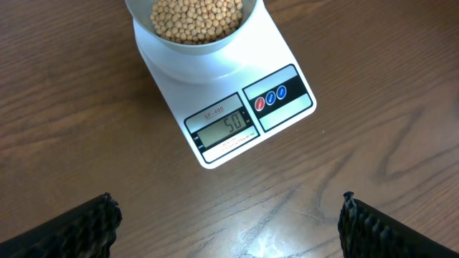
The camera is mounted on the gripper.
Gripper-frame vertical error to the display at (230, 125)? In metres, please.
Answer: Down 0.037 m
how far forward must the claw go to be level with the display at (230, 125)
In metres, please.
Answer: Around 0.162 m
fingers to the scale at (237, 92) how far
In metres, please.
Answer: Around 0.179 m
